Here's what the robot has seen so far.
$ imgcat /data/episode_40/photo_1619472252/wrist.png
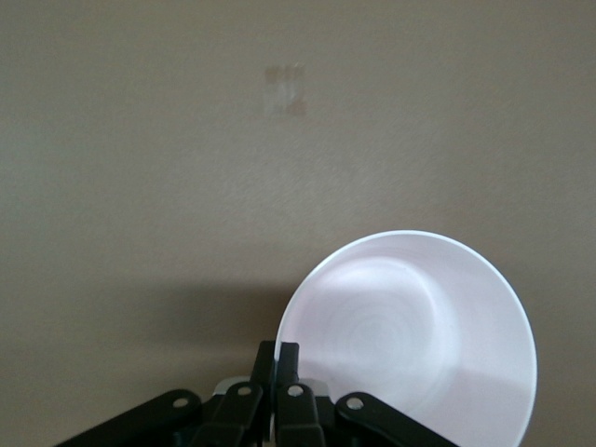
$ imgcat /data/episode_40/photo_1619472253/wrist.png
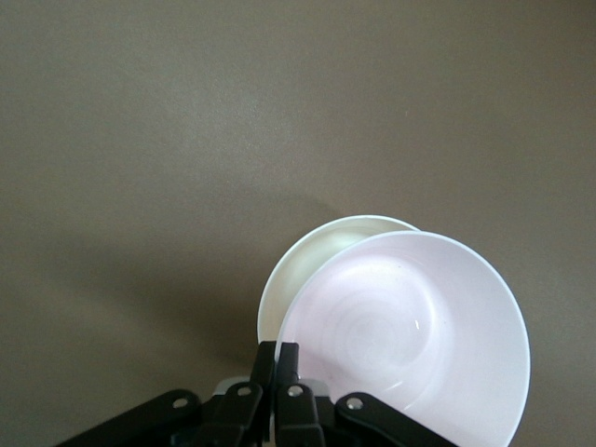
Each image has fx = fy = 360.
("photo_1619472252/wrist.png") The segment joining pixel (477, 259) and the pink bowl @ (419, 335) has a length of 6.0 cm.
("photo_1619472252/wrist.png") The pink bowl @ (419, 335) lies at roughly 19.2 cm from the camera.
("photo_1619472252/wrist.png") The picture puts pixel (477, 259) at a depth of 15.3 cm.
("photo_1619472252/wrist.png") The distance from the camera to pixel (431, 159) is 19.7 cm.
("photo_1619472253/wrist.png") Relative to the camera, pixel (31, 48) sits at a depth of 20.0 cm.
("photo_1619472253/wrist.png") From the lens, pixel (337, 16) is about 22.2 cm away.
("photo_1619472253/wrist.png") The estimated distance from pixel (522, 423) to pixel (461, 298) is 16.3 cm.
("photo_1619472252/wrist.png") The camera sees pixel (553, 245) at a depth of 19.6 cm.
